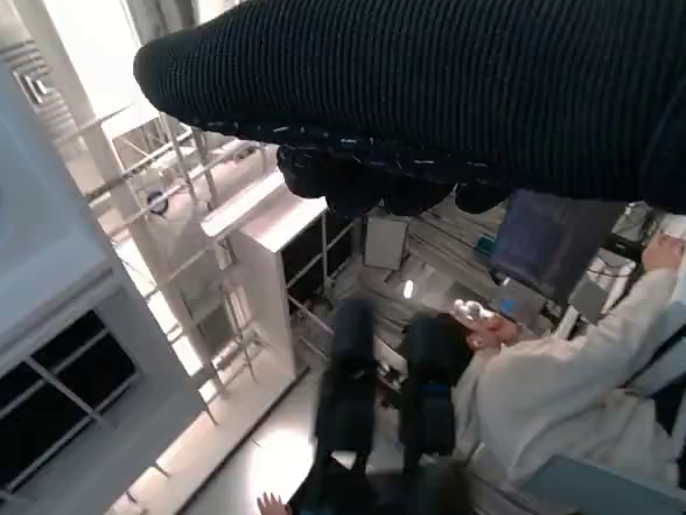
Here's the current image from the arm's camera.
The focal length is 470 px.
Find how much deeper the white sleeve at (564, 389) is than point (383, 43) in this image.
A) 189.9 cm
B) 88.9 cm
B

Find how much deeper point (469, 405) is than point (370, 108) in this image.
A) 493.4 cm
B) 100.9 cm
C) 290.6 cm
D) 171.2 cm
B

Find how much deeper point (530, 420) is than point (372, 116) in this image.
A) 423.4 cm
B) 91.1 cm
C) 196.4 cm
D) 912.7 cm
B

